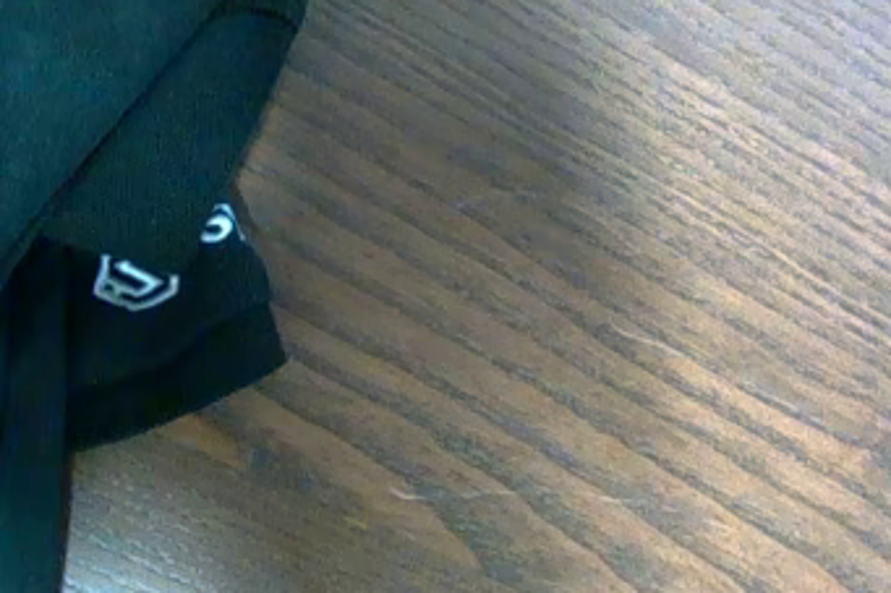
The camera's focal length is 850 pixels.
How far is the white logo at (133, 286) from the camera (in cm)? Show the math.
Real span ~ 1.5 cm
Edges: (98, 276), (168, 297)
Span in pixels = sqrt((168 - 98)**2 + (297 - 276)**2) = 73 px
Distance = focal length * real span / span in pixels = 850 * 1.5 / 73 = 17.5 cm
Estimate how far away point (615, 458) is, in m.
0.21
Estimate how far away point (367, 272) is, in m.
0.20
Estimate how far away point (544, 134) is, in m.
0.21
